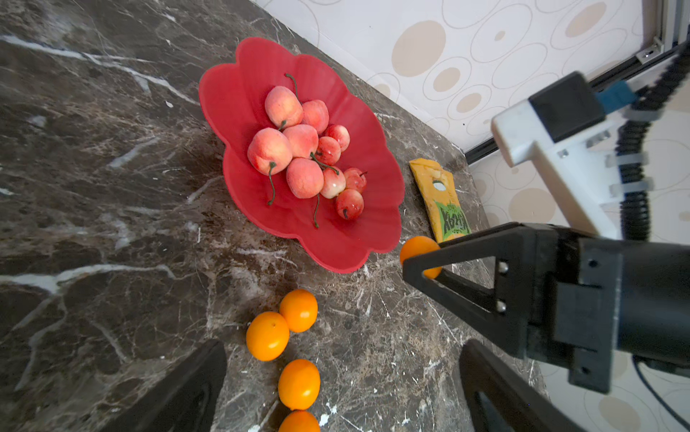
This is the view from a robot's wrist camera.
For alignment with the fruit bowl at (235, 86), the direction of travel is left.
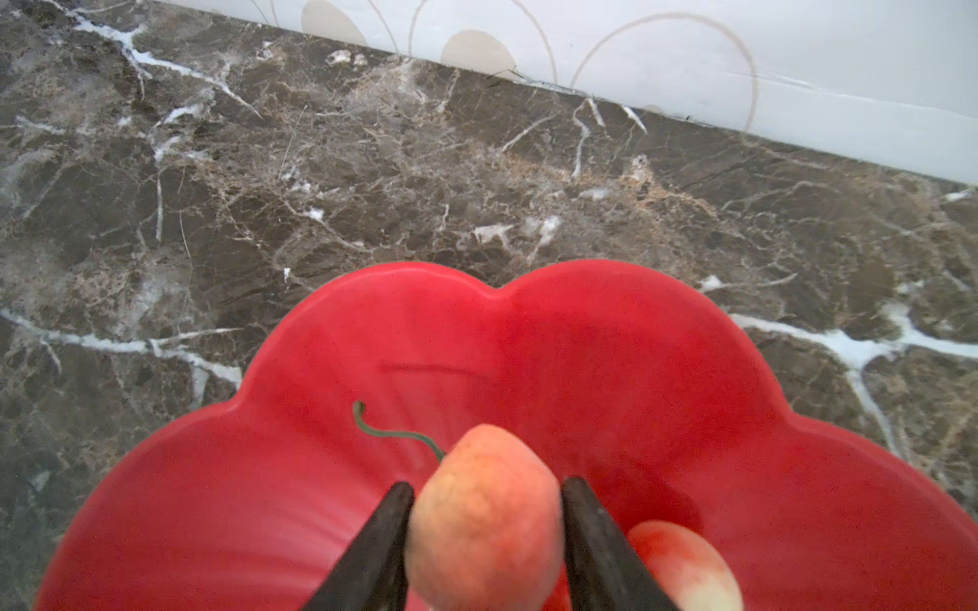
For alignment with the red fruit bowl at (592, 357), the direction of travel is right.
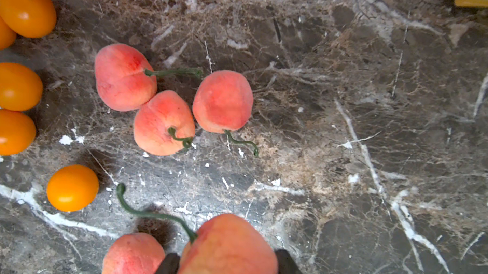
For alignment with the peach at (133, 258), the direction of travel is left.
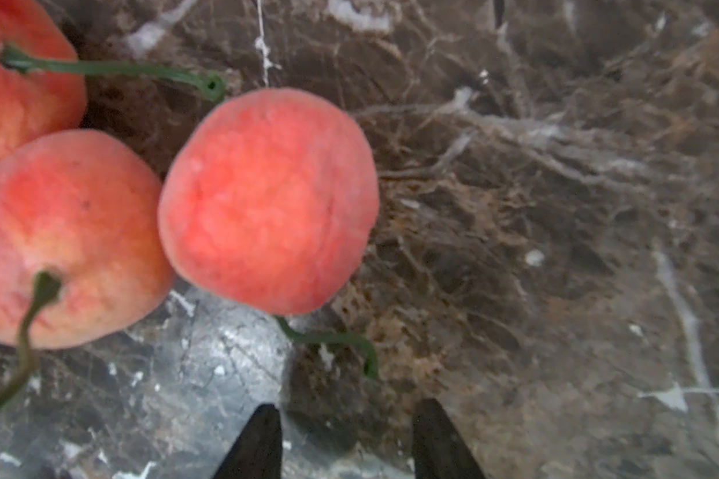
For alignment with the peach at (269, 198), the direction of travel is left.
